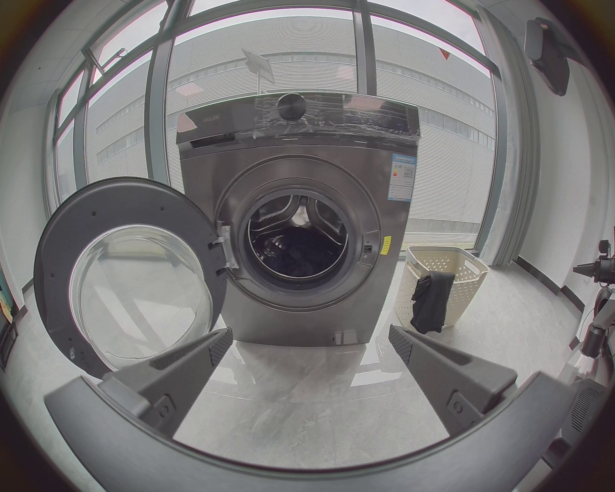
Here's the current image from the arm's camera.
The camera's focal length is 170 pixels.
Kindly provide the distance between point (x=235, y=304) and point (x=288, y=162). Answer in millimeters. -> roughly 465 millimeters
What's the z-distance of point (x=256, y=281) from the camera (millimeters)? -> roughly 477 millimeters
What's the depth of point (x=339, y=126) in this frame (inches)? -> roughly 11.5 inches
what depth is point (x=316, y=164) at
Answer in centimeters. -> roughly 34.1 centimeters
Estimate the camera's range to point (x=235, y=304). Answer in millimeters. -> roughly 519 millimeters
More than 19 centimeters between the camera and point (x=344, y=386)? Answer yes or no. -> yes
